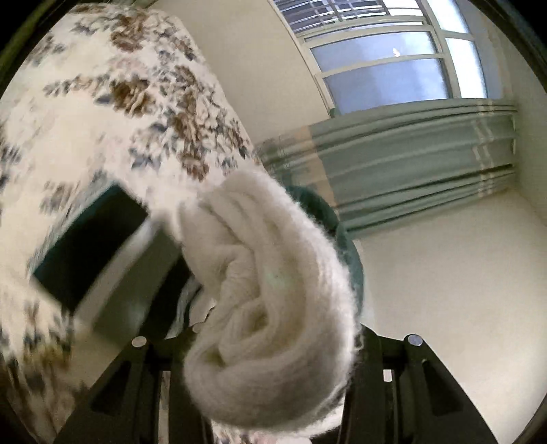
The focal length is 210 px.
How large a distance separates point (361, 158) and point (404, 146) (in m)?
0.318

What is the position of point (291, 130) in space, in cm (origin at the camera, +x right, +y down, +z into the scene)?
(8.5, -60.6, 117.8)

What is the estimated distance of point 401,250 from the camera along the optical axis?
4.047ft

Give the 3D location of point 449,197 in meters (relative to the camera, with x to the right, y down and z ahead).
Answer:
(1.274, -0.237, 1.145)

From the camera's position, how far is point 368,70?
999 millimetres

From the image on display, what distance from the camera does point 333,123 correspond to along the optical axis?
1089 millimetres

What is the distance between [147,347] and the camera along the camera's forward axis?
65mm

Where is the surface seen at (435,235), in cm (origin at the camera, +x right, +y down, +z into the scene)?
(111.6, 4.5, 117.1)

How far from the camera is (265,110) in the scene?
1.126 meters

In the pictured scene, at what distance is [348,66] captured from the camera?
99.8 cm

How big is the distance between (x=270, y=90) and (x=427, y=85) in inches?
46.07

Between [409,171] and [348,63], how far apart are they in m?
0.852

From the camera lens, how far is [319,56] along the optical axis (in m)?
1.004

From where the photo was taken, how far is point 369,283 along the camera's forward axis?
115.0 centimetres

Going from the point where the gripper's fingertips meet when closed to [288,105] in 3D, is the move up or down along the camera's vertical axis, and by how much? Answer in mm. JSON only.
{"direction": "up", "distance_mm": 783}

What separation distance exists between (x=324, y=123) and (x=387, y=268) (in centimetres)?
97.9

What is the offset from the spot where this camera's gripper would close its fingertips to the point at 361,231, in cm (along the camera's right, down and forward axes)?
(62.9, -2.0, 134.2)

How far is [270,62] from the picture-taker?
93.8 cm

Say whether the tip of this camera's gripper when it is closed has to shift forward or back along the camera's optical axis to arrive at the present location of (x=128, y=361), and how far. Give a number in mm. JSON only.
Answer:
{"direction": "back", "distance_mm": 76}

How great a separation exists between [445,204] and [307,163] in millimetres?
1136

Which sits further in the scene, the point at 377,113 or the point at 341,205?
the point at 341,205

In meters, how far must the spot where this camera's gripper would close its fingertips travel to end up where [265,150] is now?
1.222

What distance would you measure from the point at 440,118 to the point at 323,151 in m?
0.859
